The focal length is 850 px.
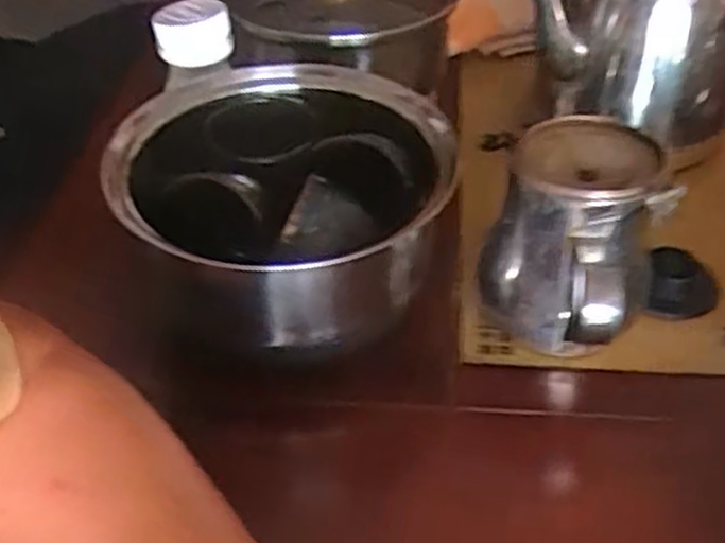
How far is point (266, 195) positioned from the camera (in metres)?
0.398

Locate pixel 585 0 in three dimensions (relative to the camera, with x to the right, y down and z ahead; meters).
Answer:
(0.150, -0.182, 0.568)

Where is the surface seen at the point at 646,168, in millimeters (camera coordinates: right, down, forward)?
(132, -48, 390)

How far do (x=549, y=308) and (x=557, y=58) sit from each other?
0.214 meters

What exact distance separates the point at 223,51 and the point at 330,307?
18.3 centimetres

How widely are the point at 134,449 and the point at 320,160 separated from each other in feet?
0.528

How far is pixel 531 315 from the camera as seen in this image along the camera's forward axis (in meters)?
0.416

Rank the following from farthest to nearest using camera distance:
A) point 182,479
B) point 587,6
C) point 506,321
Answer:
point 587,6 > point 506,321 > point 182,479

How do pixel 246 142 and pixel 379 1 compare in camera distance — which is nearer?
pixel 246 142

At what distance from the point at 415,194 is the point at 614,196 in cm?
8.8

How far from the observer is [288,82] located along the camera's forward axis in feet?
1.535

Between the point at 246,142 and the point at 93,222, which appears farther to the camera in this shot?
the point at 93,222

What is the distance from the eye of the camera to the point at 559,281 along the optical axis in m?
0.400

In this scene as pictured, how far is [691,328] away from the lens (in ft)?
1.495

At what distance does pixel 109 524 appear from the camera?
304 millimetres

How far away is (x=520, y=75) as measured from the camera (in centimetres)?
68.8

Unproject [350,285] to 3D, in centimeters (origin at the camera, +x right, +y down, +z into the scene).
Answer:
(-0.5, 0.7, 39.2)

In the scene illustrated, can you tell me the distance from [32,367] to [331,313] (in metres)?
0.129

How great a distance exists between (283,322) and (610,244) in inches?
5.98

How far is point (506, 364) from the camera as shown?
43.8 cm

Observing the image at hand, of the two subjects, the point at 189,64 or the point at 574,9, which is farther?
the point at 574,9

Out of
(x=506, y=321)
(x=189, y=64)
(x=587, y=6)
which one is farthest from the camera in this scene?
(x=587, y=6)

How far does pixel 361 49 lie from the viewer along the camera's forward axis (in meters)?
0.511
